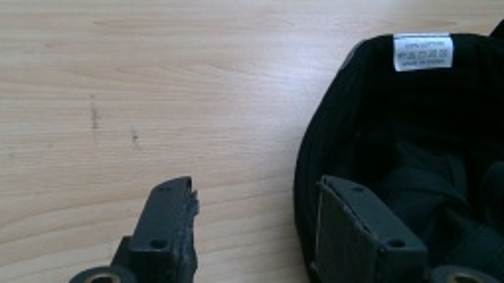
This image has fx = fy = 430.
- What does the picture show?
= A robot gripper's two dark jaws are over a wooden surface, next to a black fabric item that looks like a cap.
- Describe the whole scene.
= A light wood-grain surface with a few small dark marks fills most of the view. On the right lies a black fabric item, possibly a cap, with a white printed tag near its top edge. Two dark gripper jaws reach in from the bottom, the right one overlapping the fabric.
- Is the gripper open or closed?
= The gripper is open, with a clear gap between its two jaws.
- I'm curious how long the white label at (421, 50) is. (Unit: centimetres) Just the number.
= 3.1
